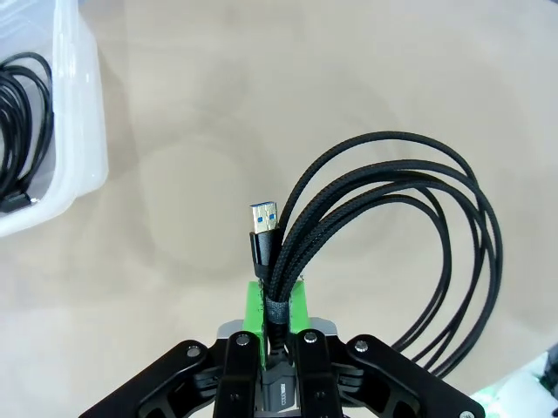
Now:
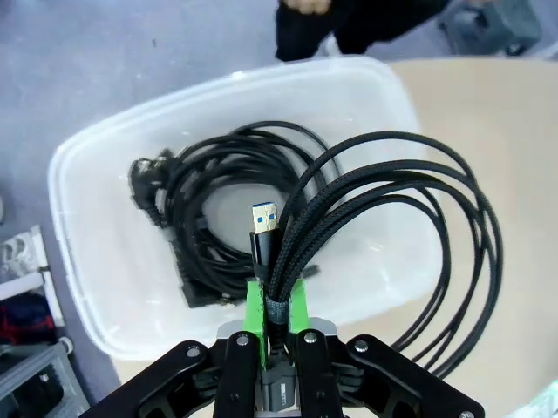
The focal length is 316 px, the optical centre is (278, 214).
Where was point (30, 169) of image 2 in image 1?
out of view
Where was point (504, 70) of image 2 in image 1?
out of view
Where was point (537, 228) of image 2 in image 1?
hidden
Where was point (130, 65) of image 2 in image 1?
hidden
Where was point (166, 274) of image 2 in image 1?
out of view
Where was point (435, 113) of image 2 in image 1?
[205, 21]
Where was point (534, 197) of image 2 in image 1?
[381, 128]
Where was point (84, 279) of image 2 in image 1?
out of view
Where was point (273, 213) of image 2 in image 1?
moved
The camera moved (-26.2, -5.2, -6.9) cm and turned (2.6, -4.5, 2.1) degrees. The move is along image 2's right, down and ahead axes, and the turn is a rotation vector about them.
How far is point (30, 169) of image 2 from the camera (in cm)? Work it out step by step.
In image 1: out of view, so can't triangulate
Depth by eye ≈ 123.2 cm
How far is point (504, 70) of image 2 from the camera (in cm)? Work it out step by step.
In image 1: out of view, so can't triangulate
Depth by eye ≈ 35.8 cm
